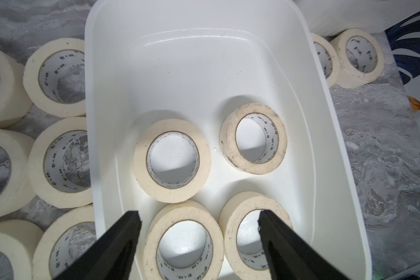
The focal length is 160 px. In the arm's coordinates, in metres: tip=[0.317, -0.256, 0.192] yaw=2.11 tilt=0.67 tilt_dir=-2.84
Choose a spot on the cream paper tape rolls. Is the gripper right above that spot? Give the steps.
Cream paper tape rolls: at (173, 195)
Spot straight below the gripper: (182, 186)
Gap right in the image ≈ -0.014 m
Gap up in the image ≈ -0.012 m
Image right, in the arm's axes = (cos(yaw), sin(yaw)) = (cos(2.11), sin(2.11)) = (-0.513, 0.858)
Image up, in the arm's axes = (-sin(yaw), cos(yaw)) = (-0.858, -0.513)
Move = gap right × image right + gap up × image up = -0.014 × (-0.513, 0.858) + (-0.012) × (-0.858, -0.513) = (0.017, -0.006) m
New position = tip + move = (0.317, -0.256) + (0.017, -0.006) = (0.334, -0.262) m
Length of the move = √(0.017² + (-0.006)²) = 0.018 m
Lined up (within 0.02 m)? 0.018 < 0.02, so yes
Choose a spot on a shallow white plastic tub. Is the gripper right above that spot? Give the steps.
Shallow white plastic tub: at (197, 72)
Spot straight below the gripper: (182, 186)
Gap right in the image ≈ 0.028 m
Gap up in the image ≈ 0.191 m
Image right, in the arm's axes = (cos(yaw), sin(yaw)) = (cos(2.11), sin(2.11)) = (-0.513, 0.858)
Image up, in the arm's axes = (-sin(yaw), cos(yaw)) = (-0.858, -0.513)
Move = gap right × image right + gap up × image up = 0.028 × (-0.513, 0.858) + 0.191 × (-0.858, -0.513) = (-0.178, -0.074) m
New position = tip + move = (0.317, -0.256) + (-0.178, -0.074) = (0.139, -0.330) m
Length of the move = √((-0.178)² + (-0.074)²) = 0.193 m
Lined up (within 0.02 m)? 0.193 ≥ 0.02, so no
